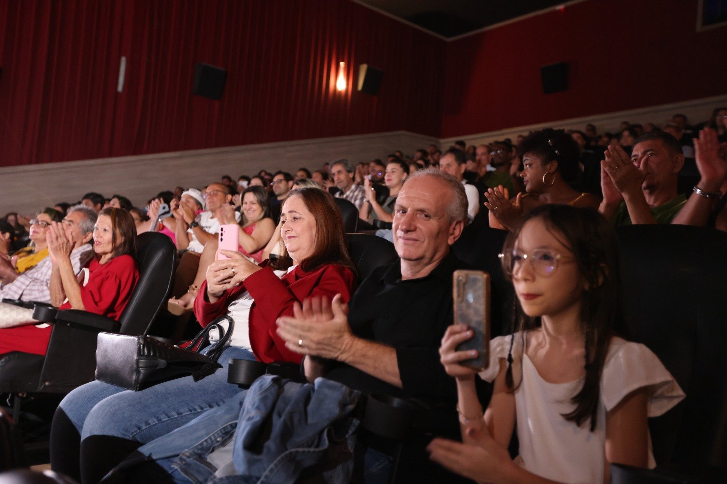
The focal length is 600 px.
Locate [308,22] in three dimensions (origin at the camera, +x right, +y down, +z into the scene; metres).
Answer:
(-0.93, -3.68, 10.09)

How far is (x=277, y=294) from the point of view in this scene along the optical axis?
64.0 inches

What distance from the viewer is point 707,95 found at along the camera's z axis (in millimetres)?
7797

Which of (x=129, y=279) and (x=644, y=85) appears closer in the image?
(x=129, y=279)

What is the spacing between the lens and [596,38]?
29.9 ft

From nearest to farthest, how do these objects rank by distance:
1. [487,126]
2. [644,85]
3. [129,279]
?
[129,279], [644,85], [487,126]

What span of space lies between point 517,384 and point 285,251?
1.22 m

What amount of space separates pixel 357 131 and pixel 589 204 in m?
8.90

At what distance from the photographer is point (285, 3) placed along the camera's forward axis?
9.80 meters

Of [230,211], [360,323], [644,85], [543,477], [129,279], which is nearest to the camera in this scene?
[543,477]

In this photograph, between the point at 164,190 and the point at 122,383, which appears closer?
the point at 122,383

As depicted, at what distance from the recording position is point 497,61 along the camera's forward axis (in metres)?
10.7

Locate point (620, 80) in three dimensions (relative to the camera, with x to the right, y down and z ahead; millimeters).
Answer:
(3775, -2376, 8812)

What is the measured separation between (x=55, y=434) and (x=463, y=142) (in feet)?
29.0

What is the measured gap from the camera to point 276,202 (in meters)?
5.93

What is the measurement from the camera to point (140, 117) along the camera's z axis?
28.6 ft

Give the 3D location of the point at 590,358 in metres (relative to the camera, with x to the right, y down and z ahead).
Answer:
(0.41, 0.21, 1.08)

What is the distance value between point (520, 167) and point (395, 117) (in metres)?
7.55

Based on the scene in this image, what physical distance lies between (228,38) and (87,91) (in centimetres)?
228

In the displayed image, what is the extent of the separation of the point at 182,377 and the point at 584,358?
114 centimetres

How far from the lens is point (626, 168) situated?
183 cm

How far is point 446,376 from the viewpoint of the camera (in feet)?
4.24

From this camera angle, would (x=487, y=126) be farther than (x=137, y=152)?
Yes
